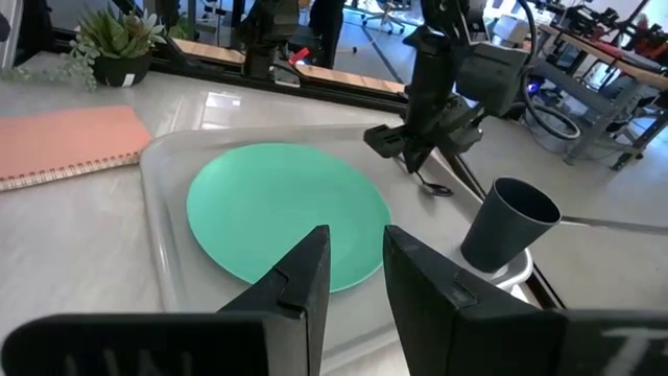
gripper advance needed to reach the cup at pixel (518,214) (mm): 233
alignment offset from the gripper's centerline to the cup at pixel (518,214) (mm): 188 right; 102 down
